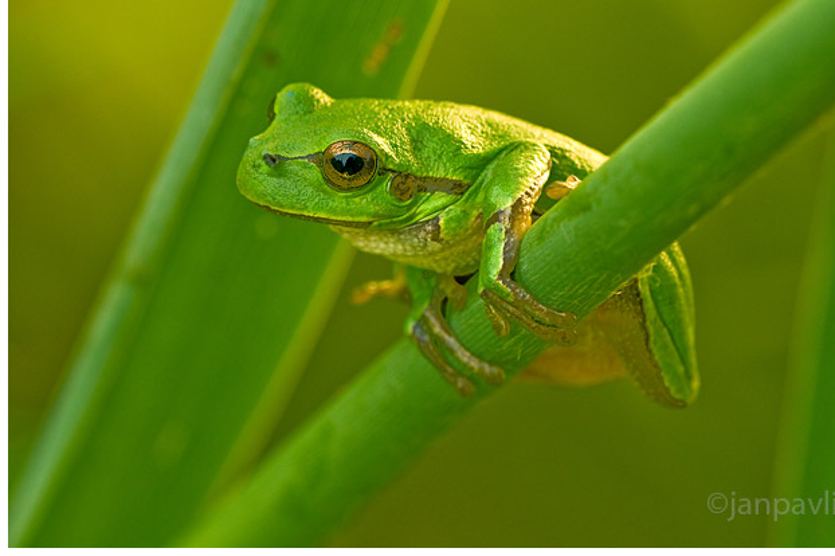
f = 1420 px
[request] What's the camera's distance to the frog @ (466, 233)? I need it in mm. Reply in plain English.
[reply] Relative to the camera, the frog @ (466, 233) sits at a depth of 122 mm.
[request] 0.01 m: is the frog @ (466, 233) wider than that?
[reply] Yep.
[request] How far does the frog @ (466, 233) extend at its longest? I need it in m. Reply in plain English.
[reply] The span of the frog @ (466, 233) along its longest direction is 0.043 m.
